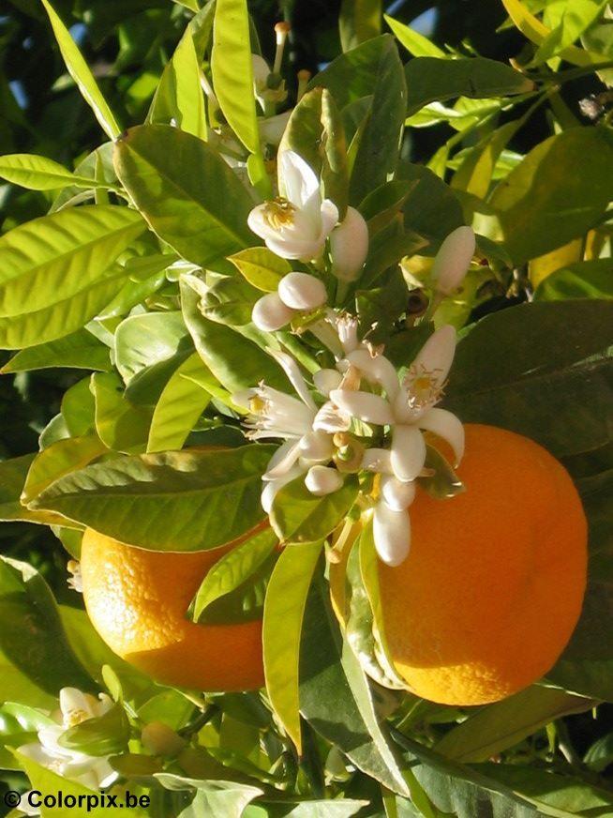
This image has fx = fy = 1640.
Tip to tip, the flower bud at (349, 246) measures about 0.8 in.
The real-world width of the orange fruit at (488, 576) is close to 2.8 in.
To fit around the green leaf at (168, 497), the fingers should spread 1.0 in.
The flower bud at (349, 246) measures 0.4 in across.
